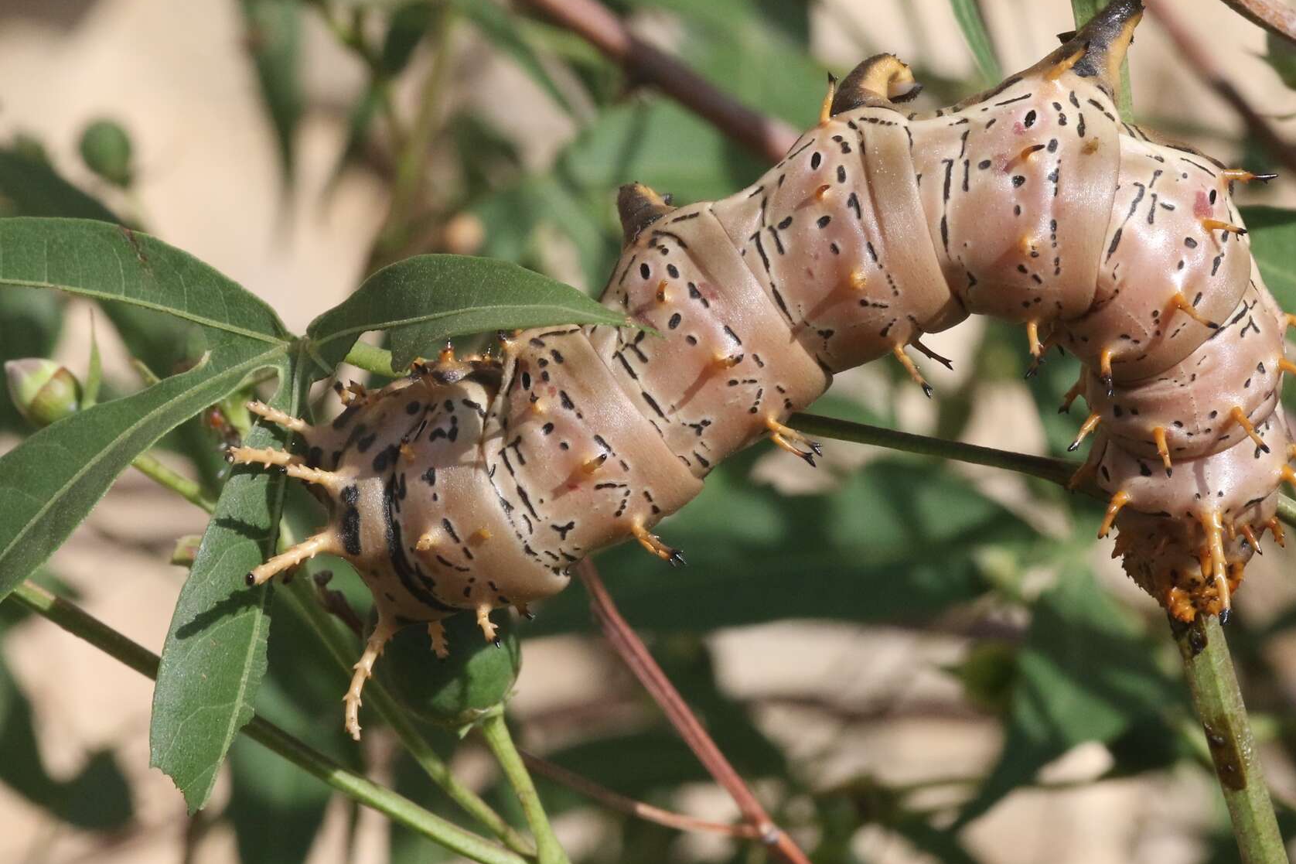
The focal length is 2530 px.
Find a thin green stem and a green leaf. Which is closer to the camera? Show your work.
Thin green stem: pixel (287, 742), depth ≈ 17.4 cm
Green leaf: pixel (810, 552), depth ≈ 25.2 cm
Compare the depths: 17.4 < 25.2
Answer: thin green stem
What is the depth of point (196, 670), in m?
0.16
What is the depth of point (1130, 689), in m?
0.24
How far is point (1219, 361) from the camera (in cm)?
18.0
